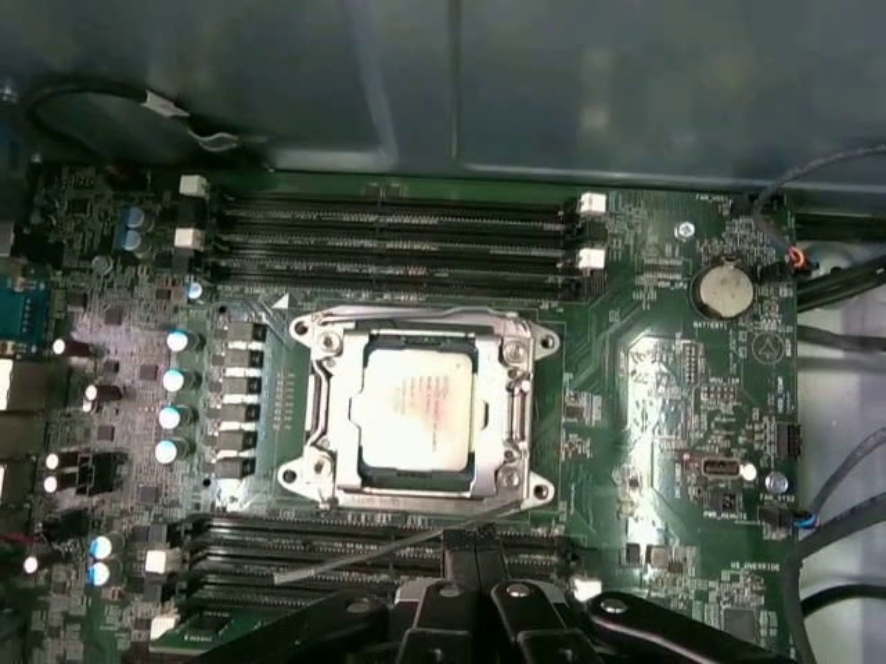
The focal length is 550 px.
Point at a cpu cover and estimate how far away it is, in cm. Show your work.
Location: (321, 400)
Endpoints: (309, 406), (531, 415)
Size in the image = sqrt((531 - 309)^2 + (415 - 406)^2) = 222 px
Actual size ≈ 8.2 cm
Distance = focal length * actual size / size in the image = 550 * 8.2 / 222 = 20.3 cm
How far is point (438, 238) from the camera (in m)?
0.21
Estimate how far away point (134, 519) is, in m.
0.21
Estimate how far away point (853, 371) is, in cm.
22.2
